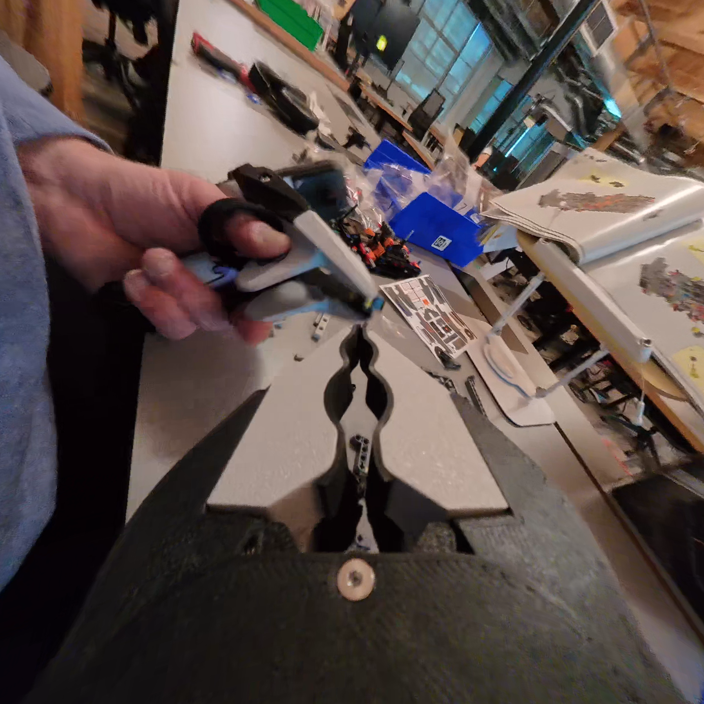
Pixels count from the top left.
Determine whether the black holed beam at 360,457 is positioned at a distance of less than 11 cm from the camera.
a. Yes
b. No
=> b
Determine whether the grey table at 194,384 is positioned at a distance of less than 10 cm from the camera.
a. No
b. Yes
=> a
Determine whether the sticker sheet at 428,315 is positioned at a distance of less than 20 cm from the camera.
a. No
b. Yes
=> a
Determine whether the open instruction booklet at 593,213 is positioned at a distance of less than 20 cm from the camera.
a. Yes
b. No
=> b
